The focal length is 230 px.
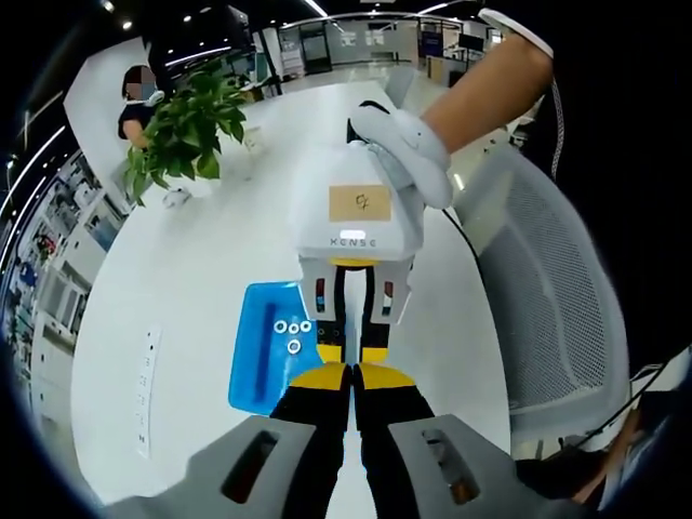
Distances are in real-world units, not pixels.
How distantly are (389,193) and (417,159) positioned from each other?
0.065 ft

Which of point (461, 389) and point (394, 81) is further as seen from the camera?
point (394, 81)

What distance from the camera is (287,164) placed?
0.568 metres

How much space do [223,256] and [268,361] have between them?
236 mm

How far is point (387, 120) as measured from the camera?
0.285ft

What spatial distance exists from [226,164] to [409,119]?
2.539ft

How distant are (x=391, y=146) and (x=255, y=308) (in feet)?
0.909

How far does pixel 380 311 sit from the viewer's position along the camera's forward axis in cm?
17.1

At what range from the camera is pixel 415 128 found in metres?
0.081

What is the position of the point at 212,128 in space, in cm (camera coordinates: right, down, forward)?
(-33.9, -32.5, 41.2)

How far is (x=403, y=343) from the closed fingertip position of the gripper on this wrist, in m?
0.178

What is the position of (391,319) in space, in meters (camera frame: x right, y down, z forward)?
(0.031, 0.045, 0.172)

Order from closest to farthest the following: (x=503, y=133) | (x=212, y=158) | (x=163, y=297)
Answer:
(x=163, y=297) → (x=212, y=158) → (x=503, y=133)

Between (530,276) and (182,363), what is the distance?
567 mm

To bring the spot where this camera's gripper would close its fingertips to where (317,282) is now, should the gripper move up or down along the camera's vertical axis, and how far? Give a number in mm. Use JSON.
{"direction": "up", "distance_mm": 42}

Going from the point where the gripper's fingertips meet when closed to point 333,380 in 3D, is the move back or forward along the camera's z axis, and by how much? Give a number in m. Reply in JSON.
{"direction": "back", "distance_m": 0.029}

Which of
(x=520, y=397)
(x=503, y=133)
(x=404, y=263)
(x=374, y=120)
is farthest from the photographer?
(x=503, y=133)

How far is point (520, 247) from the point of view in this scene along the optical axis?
0.947ft

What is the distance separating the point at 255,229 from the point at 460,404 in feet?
1.500

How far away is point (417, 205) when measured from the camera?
0.364ft

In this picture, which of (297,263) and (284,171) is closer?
(297,263)

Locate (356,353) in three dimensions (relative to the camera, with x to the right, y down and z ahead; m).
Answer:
(0.006, 0.117, 0.275)

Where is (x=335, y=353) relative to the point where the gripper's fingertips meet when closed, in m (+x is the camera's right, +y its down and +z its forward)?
(-0.016, 0.017, 0.061)

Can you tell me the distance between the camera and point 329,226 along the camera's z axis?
0.315 ft

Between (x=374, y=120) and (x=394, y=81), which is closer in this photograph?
(x=374, y=120)

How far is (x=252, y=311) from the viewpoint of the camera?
284 mm

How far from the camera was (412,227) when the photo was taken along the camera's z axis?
0.101m
